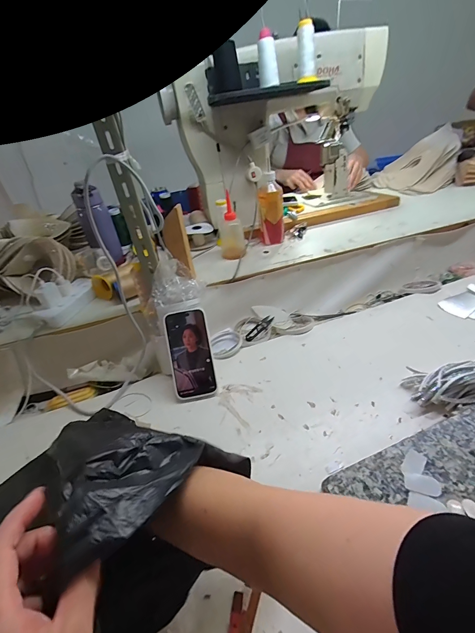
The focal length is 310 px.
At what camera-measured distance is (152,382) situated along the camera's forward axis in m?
0.637

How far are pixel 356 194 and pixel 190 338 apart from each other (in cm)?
79.7

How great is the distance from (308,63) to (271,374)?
2.398 ft

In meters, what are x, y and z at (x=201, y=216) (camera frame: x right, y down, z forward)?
(-0.115, -0.323, 1.007)

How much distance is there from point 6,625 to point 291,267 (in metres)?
0.723

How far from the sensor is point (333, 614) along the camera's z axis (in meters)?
0.188

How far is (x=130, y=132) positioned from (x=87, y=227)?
0.353m

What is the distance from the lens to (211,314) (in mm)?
763

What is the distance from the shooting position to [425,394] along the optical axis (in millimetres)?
528

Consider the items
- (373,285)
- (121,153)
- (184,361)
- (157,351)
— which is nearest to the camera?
(121,153)

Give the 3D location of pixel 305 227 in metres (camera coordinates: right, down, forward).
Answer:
(0.204, -0.266, 0.933)

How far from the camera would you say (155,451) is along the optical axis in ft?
0.990

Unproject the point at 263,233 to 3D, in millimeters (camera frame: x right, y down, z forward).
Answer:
(73, -230, 865)

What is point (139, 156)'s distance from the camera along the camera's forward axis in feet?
3.288

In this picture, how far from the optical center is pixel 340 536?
0.197 metres

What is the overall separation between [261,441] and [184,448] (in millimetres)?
229

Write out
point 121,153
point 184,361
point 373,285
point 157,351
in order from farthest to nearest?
point 373,285 → point 157,351 → point 184,361 → point 121,153

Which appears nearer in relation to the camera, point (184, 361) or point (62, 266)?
point (184, 361)

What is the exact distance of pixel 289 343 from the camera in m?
0.683

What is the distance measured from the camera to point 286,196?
122.4 cm

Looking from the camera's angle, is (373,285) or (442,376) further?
(373,285)

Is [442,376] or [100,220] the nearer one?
[442,376]
